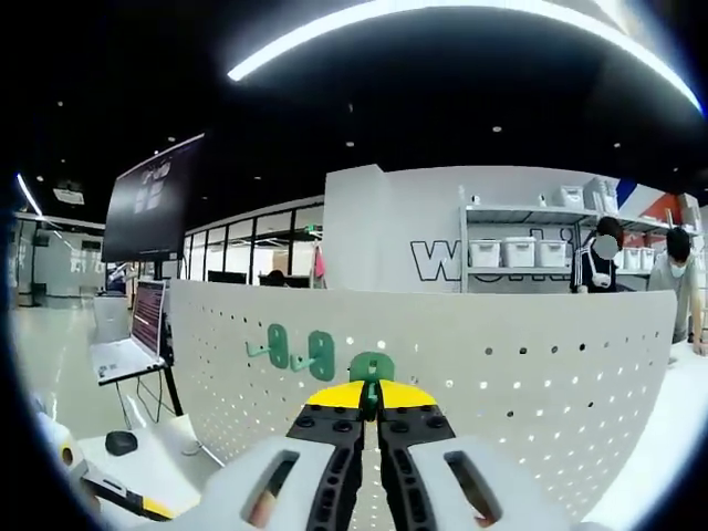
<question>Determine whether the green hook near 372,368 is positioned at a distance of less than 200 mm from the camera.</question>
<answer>yes</answer>
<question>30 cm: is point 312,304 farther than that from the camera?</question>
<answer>no</answer>
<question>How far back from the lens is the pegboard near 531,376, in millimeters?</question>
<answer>about 124 mm</answer>
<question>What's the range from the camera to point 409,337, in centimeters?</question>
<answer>about 16.0 cm</answer>
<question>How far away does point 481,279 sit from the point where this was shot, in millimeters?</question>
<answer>about 2255 mm</answer>
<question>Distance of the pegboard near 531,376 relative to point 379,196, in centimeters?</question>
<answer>about 281.8 cm</answer>
